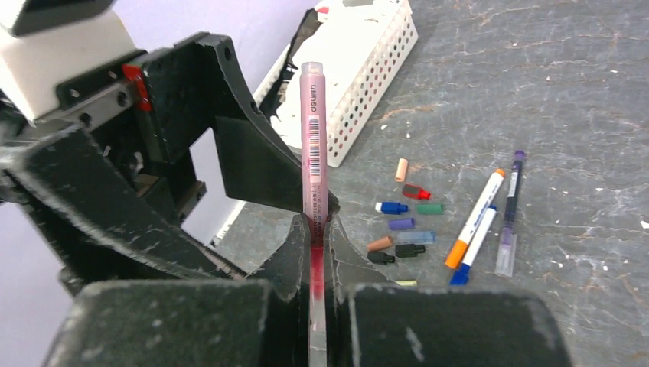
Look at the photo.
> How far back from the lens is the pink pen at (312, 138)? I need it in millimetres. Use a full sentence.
The estimated depth of the pink pen at (312, 138) from the camera is 142 mm.
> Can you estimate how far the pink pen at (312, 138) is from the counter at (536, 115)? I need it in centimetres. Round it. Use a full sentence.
The counter at (536, 115) and the pink pen at (312, 138) sit about 35 cm from each other.
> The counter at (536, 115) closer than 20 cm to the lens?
no
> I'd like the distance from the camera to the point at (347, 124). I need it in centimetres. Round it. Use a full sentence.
In this image, the depth of the point at (347, 124) is roughly 49 cm.
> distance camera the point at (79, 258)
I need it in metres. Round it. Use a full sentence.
Seen from the camera, the point at (79, 258) lies at a depth of 0.11 m.
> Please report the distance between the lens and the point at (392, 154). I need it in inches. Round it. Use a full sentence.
The point at (392, 154) sits 19 in from the camera.
